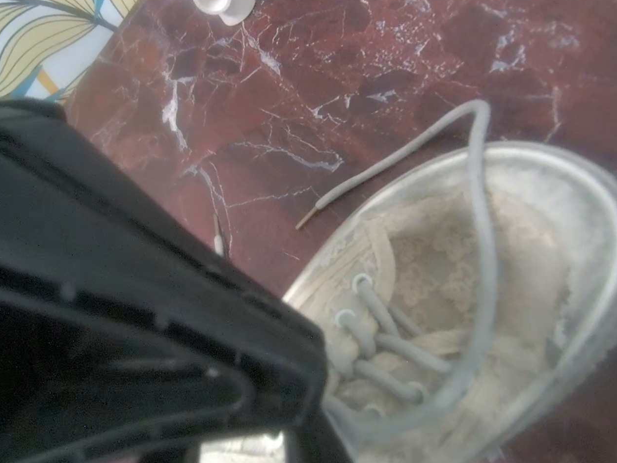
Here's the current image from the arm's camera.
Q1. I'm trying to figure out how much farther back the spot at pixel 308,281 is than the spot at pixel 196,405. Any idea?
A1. 10 cm

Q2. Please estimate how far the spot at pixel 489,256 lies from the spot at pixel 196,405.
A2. 11 cm

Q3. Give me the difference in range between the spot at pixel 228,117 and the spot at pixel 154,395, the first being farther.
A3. 21 cm

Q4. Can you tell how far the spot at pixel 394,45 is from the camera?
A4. 23 cm

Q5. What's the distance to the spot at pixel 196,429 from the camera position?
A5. 6 cm

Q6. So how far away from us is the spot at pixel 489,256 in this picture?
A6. 14 cm

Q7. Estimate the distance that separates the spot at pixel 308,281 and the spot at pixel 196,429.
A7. 10 cm

